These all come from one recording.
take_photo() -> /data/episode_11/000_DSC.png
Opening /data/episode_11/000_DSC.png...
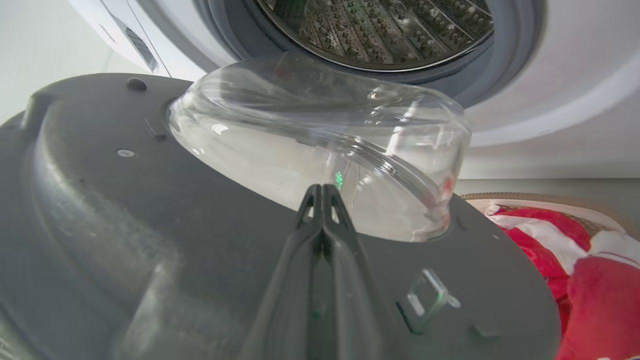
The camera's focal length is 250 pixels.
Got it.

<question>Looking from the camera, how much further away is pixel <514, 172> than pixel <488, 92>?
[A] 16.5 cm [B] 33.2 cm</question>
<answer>A</answer>
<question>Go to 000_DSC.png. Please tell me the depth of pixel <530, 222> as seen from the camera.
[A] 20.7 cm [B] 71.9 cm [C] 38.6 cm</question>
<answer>C</answer>
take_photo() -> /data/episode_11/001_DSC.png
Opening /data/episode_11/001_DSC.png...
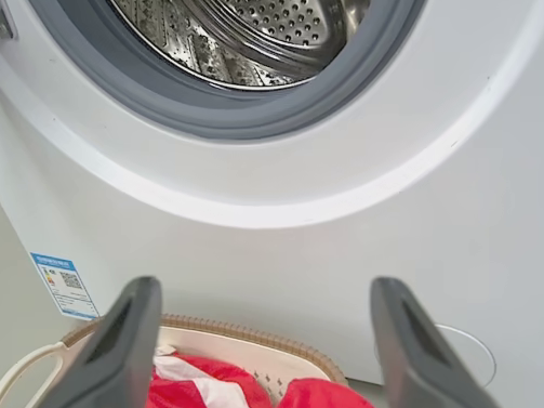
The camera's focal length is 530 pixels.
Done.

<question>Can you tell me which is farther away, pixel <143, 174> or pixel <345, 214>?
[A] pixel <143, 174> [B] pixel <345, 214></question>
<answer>A</answer>
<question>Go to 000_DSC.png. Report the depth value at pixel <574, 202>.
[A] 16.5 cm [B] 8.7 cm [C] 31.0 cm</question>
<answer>C</answer>
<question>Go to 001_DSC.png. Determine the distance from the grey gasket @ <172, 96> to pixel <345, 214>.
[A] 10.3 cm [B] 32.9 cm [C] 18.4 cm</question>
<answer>C</answer>
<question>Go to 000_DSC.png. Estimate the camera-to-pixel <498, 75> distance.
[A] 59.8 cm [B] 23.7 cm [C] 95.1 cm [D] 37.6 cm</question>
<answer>B</answer>
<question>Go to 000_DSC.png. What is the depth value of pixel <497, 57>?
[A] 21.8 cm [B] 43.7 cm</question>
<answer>A</answer>
